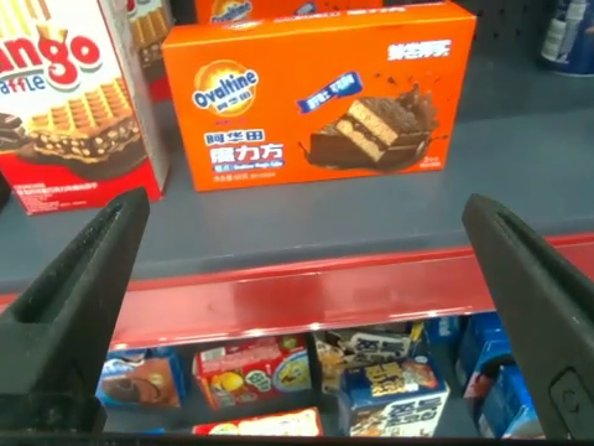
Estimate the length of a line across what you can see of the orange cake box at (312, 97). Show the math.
Actual span: about 17.0 cm
Edge pixels: (176, 109), (461, 84)
Apparent span = sqrt((461 - 176)^2 + (109 - 84)^2) = 286 px
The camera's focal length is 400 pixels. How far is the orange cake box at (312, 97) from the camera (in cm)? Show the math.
Distance from the camera = focal length * actual span / apparent span = 400 * 17.0 / 286 = 23.8 cm
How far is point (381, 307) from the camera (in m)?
0.23
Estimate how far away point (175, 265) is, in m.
0.23
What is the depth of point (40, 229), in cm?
26.0
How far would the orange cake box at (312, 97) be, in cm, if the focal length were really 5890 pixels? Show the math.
Distance from the camera = focal length * actual span / apparent span = 5890 * 17.0 / 286 = 350.1 cm
